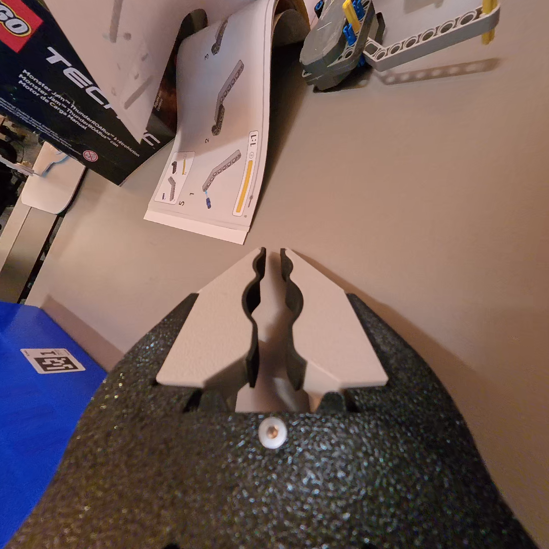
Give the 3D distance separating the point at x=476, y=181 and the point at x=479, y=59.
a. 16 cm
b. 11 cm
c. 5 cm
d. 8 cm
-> d
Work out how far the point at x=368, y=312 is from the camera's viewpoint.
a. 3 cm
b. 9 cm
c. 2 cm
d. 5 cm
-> b
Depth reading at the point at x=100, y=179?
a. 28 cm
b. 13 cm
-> a
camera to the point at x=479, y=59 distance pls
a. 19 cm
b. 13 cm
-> b
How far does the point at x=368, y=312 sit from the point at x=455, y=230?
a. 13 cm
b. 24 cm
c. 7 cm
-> c
